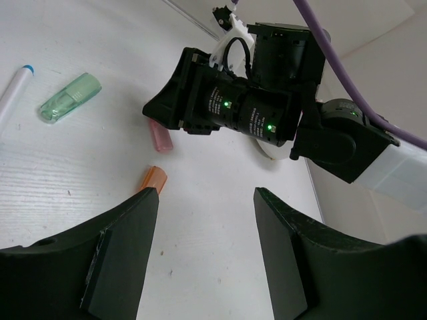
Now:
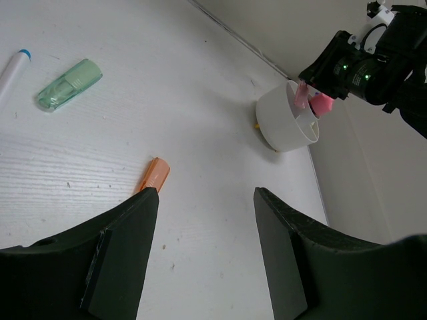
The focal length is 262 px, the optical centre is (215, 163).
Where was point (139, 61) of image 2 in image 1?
[136, 73]
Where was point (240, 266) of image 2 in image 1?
[238, 272]
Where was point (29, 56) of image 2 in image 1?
[32, 71]
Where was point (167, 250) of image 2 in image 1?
[165, 256]
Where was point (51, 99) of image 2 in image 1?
[52, 111]
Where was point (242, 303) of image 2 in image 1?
[240, 308]
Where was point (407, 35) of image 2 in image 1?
moved
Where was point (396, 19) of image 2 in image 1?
moved
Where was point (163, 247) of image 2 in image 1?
[161, 253]
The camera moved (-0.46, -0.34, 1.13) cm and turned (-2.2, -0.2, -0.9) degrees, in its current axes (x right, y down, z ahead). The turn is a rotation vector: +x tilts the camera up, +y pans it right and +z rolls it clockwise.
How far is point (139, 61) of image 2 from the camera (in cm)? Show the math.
Match in image 1: (136, 73)
Lens distortion: small
Corrected for the turn = (136, 73) rotated by (2.2, 0.2, 0.9) degrees = (137, 60)
Parallax in x = 137 - 139 = -2 px, too small to triangulate
Depth ≈ 38.3 cm
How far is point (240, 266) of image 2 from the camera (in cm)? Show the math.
Match in image 1: (238, 272)
Lens distortion: small
Corrected for the turn = (238, 272) rotated by (2.2, 0.2, 0.9) degrees = (237, 261)
Parallax in y = 261 - 266 = -5 px, too small to triangulate
Depth ≈ 40.6 cm
